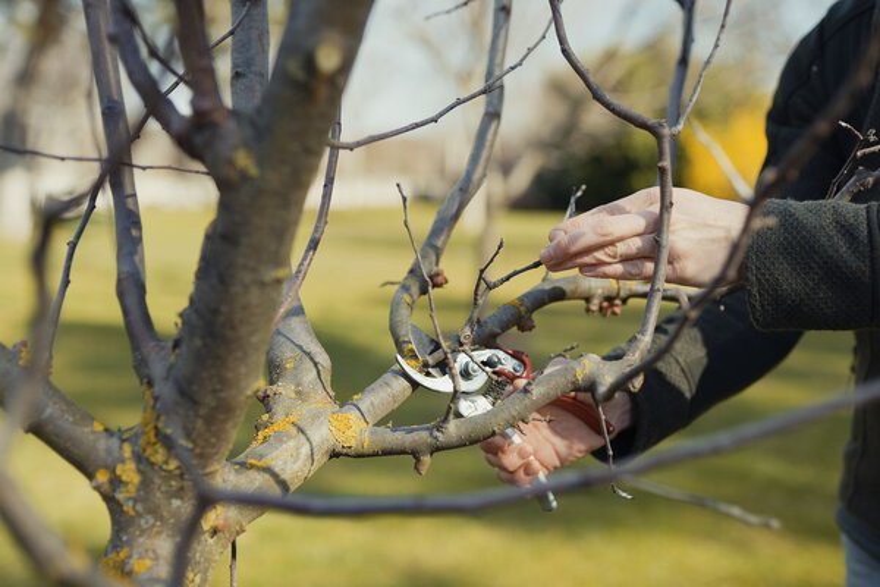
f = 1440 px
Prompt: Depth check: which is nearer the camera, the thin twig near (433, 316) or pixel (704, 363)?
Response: thin twig near (433, 316)

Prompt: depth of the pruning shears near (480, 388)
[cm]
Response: 126

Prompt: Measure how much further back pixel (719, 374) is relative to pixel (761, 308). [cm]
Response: 35

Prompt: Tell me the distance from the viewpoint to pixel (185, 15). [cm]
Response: 83

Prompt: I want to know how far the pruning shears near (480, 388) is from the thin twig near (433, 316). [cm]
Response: 15

